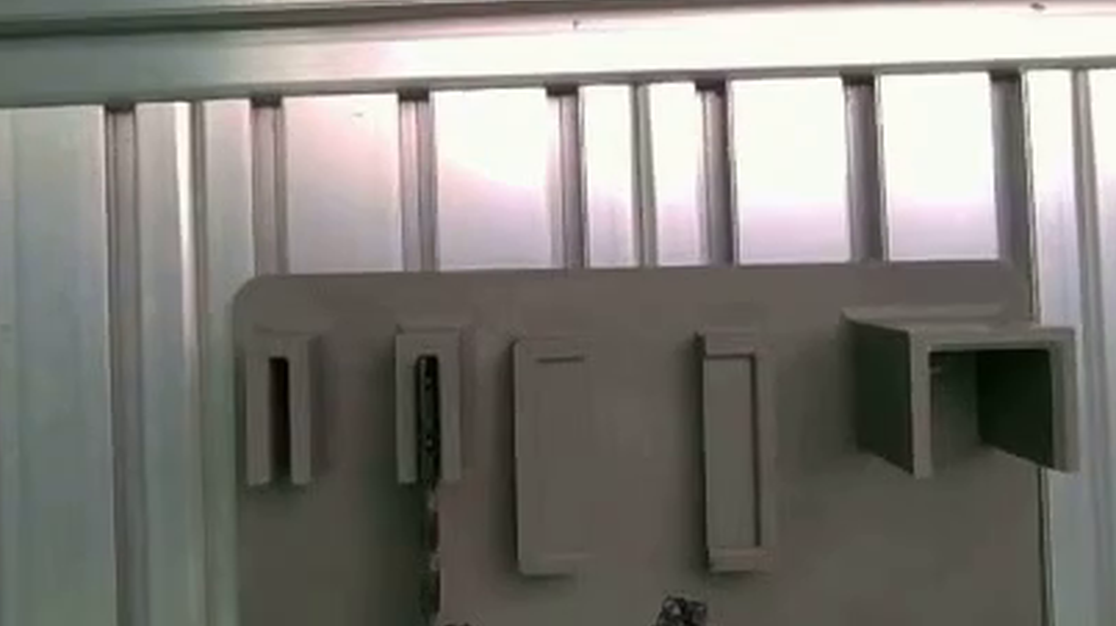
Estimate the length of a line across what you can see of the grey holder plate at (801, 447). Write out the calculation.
Physical size ≈ 20.8 cm
Opposite edges: (243, 571), (1040, 552)
Size in pixels = √((1040 − 243)² + (571 − 552)²) = 797 px
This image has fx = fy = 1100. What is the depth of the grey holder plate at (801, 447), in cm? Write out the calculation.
Depth = focal length × physical size ÷ size in pixels = 1100 × 20.8 ÷ 797 = 28.7 cm
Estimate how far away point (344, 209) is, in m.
0.294
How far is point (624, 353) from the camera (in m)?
0.284
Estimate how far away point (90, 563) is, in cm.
29.0
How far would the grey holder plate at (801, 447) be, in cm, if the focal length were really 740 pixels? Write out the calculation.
Depth = focal length × physical size ÷ size in pixels = 740 × 20.8 ÷ 797 = 19.3 cm
